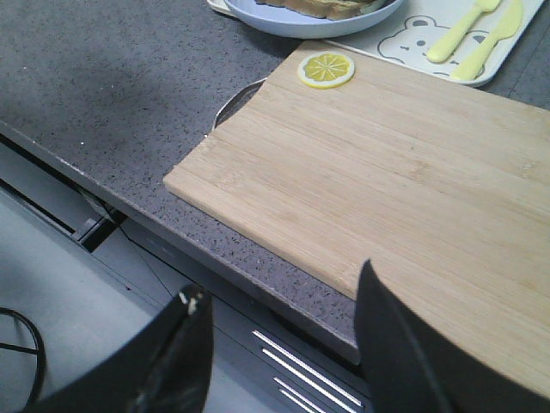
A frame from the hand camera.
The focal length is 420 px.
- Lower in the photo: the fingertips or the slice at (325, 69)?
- the fingertips
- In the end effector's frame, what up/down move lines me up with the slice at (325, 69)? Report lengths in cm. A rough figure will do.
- up by 4 centimetres
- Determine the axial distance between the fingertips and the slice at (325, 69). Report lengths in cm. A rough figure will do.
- ~36 centimetres
